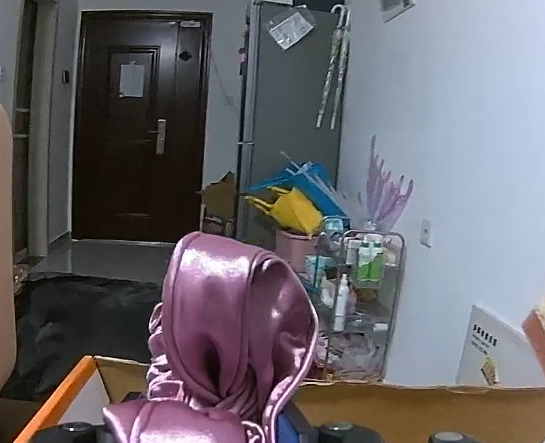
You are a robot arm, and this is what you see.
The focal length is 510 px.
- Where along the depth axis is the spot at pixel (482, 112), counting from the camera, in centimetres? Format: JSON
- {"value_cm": 137.0}
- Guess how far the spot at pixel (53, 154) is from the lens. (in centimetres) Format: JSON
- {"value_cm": 374.4}
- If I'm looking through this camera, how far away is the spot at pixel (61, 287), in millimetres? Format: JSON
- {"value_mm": 1039}
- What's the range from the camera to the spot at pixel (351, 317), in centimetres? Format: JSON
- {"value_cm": 190.2}
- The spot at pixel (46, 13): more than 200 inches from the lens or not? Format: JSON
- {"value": false}
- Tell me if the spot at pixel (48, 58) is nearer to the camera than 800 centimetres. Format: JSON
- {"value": true}
